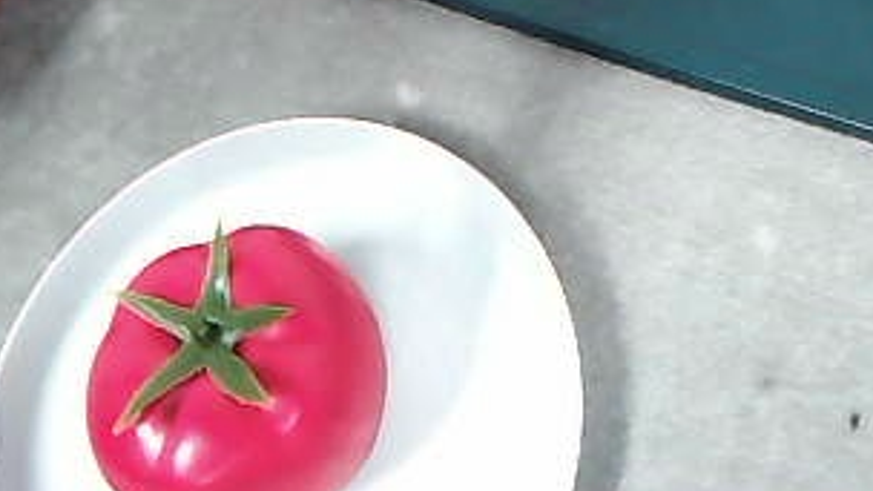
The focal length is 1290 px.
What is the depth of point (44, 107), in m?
0.464
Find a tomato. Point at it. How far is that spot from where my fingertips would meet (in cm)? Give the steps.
Where the fingertips would meet: pixel (475, 399), depth ≈ 12.3 cm
Tomato: pixel (234, 394), depth ≈ 32.1 cm
Forward = object depth - fingertip depth = 32.1 - 12.3 = 19.8 cm
Right of the fingertips ≈ -5.8 cm
Down from the fingertips ≈ 4.6 cm
Total distance = √(forward² + right² + down²) = √(19.8² + (-5.8)² + 4.6²) = 21.1 cm
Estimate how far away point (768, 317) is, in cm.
36.0
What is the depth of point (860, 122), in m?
0.370
